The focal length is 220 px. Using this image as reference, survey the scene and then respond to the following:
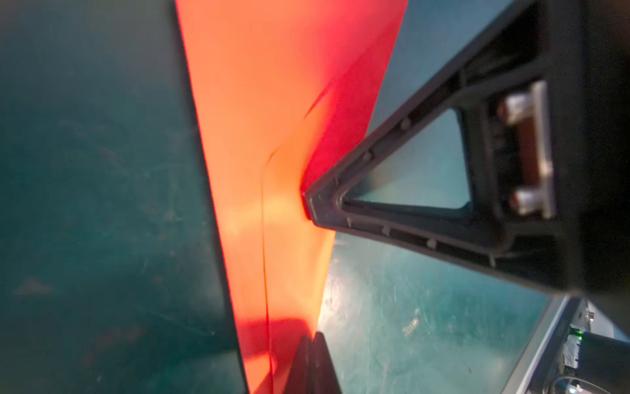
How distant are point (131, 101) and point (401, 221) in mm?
95

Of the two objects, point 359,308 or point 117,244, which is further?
point 359,308

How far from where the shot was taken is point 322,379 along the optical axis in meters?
0.07

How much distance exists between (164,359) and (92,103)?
78 millimetres

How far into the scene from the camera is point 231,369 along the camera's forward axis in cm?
8.3

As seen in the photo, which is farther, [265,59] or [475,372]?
[475,372]

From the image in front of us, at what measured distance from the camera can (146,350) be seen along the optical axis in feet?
0.23

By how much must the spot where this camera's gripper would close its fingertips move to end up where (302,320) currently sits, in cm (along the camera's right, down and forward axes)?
(-0.4, -0.2, 0.2)

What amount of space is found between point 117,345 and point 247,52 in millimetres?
101

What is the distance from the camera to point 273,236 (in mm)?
89

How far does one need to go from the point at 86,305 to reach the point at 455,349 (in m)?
0.21

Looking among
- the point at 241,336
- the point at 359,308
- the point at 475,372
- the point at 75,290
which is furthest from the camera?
the point at 475,372

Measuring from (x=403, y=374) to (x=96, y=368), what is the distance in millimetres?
144

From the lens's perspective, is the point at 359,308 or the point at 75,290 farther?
the point at 359,308

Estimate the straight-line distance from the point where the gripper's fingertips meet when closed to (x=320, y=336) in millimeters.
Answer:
9

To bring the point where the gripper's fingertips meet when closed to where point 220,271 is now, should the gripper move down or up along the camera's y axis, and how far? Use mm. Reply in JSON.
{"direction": "up", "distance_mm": 27}

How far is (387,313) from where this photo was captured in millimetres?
124

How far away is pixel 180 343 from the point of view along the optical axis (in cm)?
7.5

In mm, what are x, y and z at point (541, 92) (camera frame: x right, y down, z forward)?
(46, -20, 44)

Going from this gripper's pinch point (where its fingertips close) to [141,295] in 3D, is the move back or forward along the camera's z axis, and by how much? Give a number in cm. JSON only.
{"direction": "back", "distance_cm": 2.4}

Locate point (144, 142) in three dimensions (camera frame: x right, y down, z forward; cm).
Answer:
(-5.4, -1.8, 7.1)

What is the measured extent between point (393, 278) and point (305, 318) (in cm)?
5.9

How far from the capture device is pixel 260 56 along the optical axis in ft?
0.28

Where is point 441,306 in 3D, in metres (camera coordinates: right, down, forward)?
(0.088, 0.067, 0.151)

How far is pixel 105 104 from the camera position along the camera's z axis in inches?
2.61

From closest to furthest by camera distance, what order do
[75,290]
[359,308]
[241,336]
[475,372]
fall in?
[75,290], [241,336], [359,308], [475,372]

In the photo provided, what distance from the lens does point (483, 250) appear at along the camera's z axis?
0.200 feet
